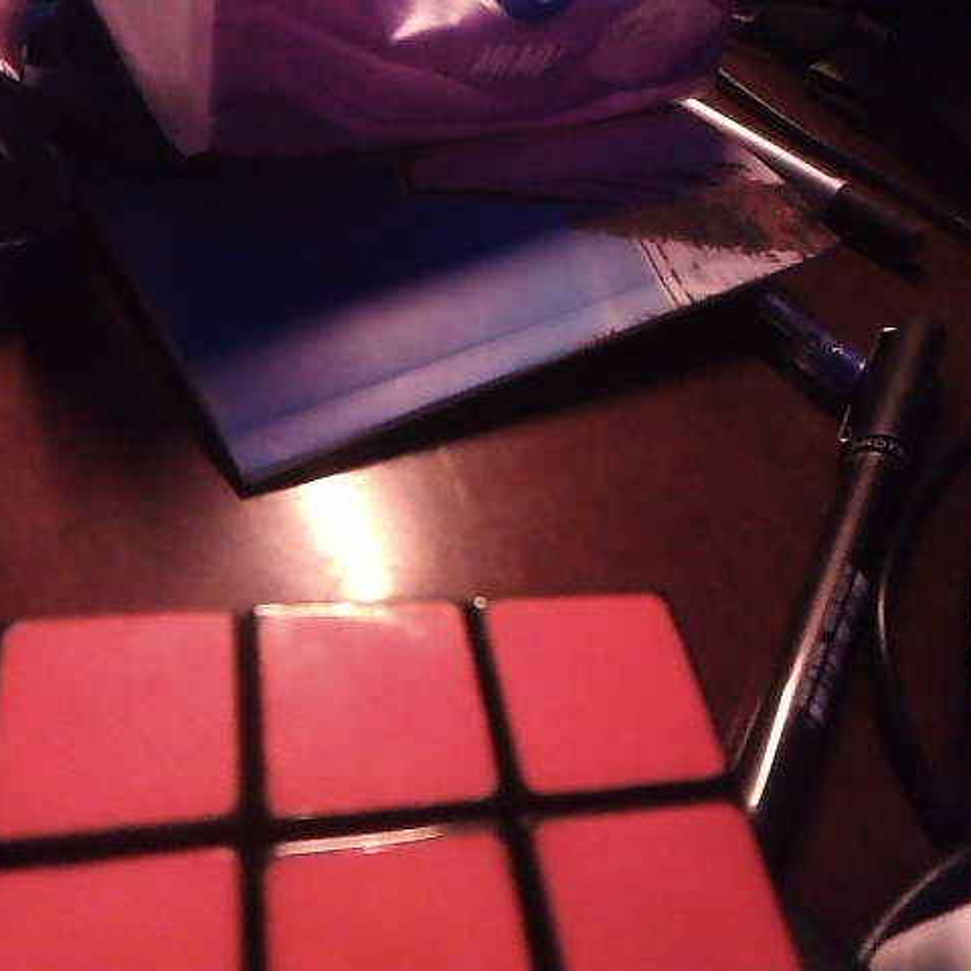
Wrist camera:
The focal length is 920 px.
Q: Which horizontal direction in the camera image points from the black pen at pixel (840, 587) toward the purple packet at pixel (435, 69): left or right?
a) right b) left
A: b) left
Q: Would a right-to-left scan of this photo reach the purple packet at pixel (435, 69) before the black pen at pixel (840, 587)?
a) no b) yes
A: a) no
